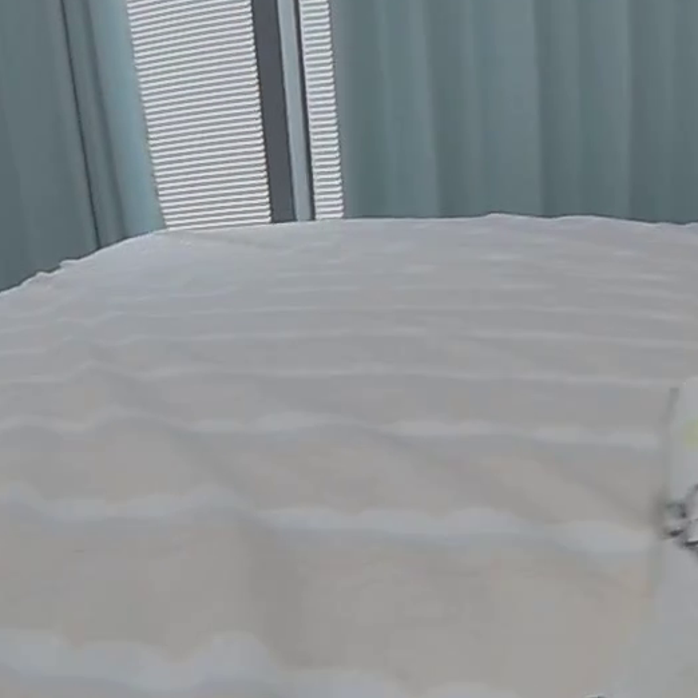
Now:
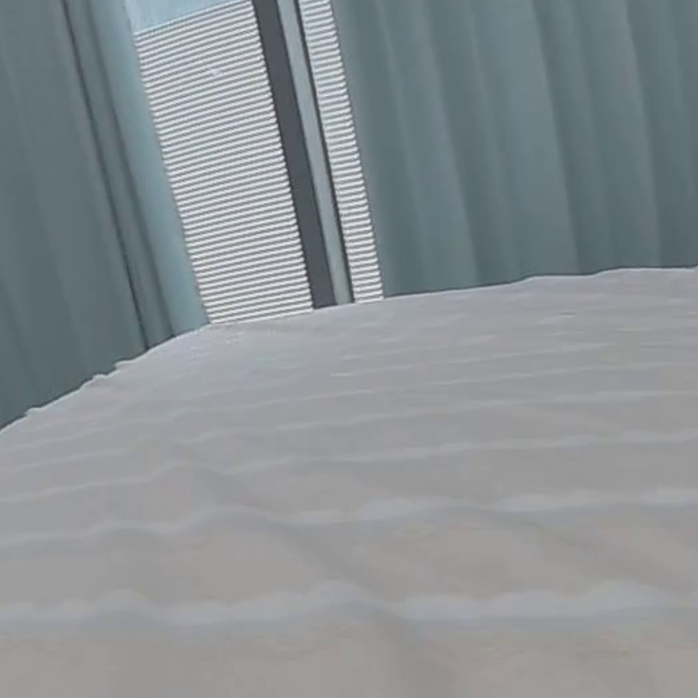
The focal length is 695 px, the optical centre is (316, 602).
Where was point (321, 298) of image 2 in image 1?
[280, 215]
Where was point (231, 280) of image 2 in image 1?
[191, 189]
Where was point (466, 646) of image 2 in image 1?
[323, 554]
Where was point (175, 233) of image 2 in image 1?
[138, 136]
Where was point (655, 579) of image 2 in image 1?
[522, 509]
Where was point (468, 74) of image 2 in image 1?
[455, 5]
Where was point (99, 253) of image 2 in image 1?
[58, 150]
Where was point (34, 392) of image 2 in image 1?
out of view
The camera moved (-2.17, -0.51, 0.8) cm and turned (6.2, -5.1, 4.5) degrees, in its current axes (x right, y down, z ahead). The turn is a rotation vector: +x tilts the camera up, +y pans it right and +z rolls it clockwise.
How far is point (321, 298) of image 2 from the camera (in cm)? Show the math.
Same point in image 1: (280, 215)
Lens distortion: too large to triangulate
Estimated depth ≈ 148.4 cm
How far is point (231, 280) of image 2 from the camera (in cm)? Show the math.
Same point in image 1: (191, 189)
Lens distortion: too large to triangulate
Estimated depth ≈ 152.2 cm
